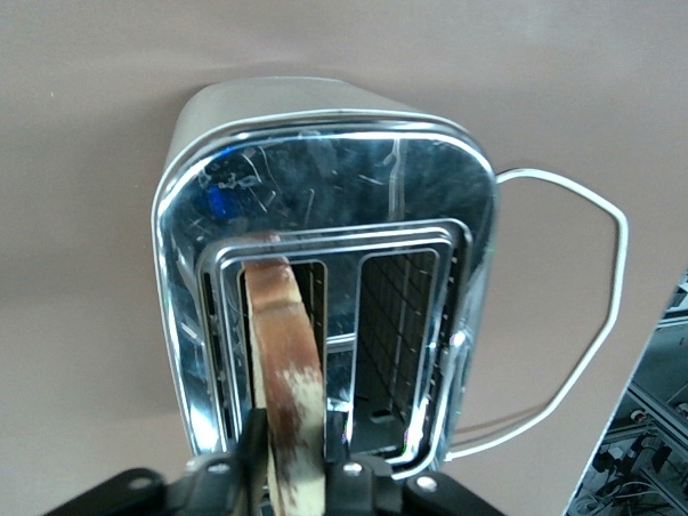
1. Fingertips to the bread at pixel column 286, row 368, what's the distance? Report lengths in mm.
33 millimetres
